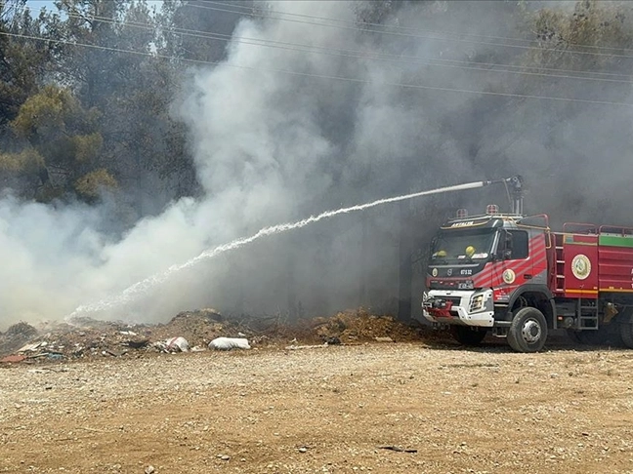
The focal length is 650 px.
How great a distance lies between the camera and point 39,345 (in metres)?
11.5

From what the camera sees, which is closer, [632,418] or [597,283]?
[632,418]

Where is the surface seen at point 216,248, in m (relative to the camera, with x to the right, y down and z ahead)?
(-2.44, 0.27, 15.75)

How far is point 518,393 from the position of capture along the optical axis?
8350mm

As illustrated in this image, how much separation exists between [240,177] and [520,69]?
937cm

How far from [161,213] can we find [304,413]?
12.3m

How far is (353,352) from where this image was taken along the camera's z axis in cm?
1233

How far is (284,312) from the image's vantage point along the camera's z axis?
16.9 metres

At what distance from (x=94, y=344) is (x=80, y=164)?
7.92 m

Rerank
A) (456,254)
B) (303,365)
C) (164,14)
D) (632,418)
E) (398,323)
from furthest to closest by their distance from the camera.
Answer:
1. (164,14)
2. (398,323)
3. (456,254)
4. (303,365)
5. (632,418)

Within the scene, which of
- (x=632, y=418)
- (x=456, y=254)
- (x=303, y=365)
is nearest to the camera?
(x=632, y=418)

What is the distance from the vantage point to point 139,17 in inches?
845

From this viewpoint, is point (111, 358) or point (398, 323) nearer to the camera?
point (111, 358)

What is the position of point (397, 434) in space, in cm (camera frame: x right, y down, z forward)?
(77, 190, 621)

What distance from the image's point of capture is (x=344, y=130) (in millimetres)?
18558

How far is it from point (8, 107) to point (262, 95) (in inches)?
294

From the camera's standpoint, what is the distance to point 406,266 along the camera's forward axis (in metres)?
18.2

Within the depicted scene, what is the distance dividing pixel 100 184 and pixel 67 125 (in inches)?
82.7

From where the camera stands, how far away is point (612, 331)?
47.8ft

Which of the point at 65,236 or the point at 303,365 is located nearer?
the point at 303,365

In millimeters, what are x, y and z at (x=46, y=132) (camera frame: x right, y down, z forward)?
(-7468, -2903, 17926)

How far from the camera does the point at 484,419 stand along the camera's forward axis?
22.7 feet

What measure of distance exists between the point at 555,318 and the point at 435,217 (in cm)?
604
